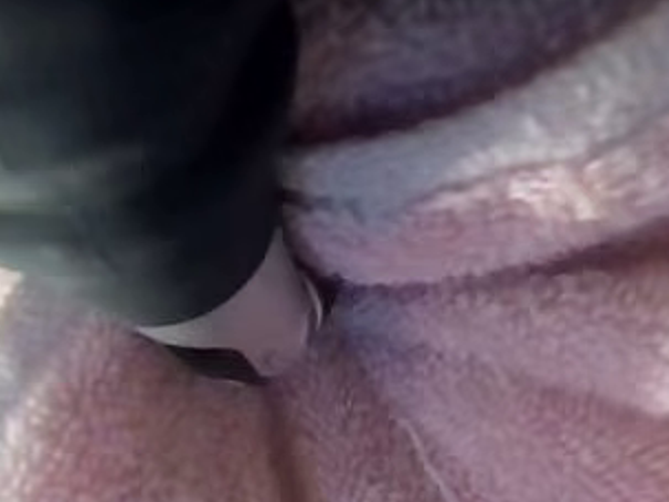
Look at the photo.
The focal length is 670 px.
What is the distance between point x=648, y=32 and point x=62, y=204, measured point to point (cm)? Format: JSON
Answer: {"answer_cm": 6.3}
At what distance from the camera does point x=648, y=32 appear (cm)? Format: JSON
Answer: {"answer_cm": 7.6}
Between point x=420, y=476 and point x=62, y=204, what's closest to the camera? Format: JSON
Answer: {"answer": "point x=62, y=204"}
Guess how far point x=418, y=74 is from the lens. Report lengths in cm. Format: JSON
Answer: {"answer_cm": 8.0}
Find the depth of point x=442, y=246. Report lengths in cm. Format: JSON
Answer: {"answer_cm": 8.0}
